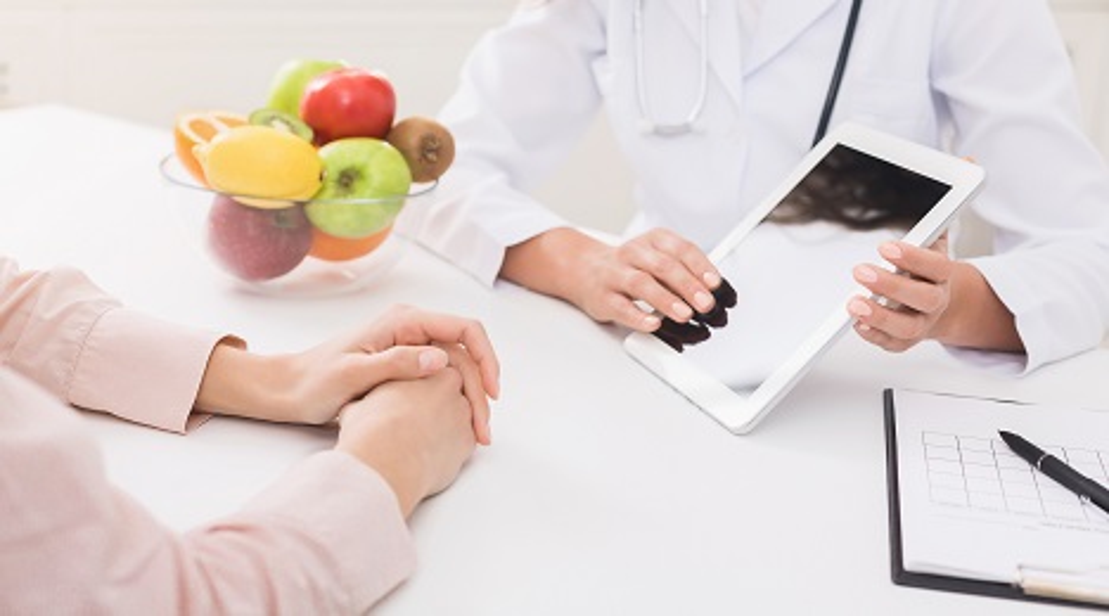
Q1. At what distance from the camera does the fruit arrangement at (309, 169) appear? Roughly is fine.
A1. 144 centimeters

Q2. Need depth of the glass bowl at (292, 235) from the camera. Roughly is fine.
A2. 147 centimeters

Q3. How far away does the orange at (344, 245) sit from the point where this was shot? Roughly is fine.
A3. 150 centimeters

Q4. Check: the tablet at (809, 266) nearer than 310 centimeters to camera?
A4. yep

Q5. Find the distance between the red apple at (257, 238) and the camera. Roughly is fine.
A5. 147 centimeters

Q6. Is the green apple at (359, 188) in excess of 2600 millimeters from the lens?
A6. nope

